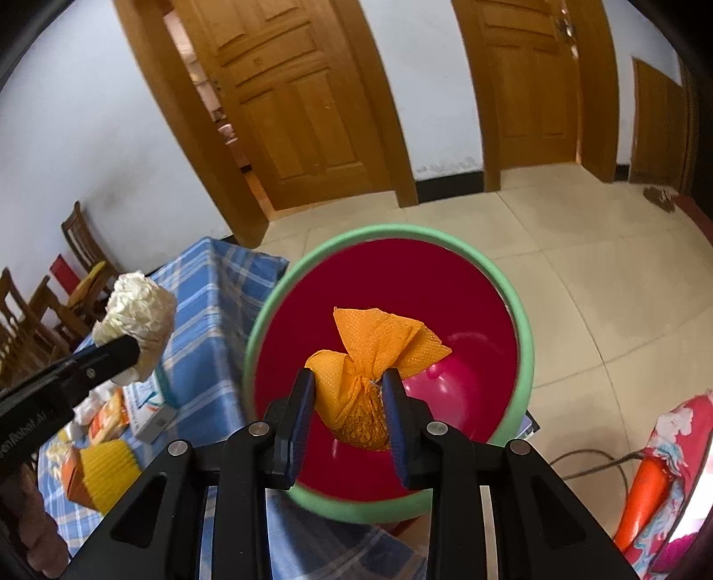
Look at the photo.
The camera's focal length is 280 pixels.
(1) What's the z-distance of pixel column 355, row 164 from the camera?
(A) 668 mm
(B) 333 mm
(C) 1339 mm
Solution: (C)
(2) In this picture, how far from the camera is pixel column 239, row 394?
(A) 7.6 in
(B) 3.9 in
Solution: (A)
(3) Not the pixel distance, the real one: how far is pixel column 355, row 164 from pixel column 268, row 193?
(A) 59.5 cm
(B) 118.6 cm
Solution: (A)
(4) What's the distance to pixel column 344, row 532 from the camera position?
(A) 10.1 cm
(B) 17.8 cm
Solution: (B)
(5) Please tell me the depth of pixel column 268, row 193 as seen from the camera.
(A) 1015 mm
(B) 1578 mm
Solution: (B)
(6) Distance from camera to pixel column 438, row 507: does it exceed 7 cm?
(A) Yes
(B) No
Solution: (B)
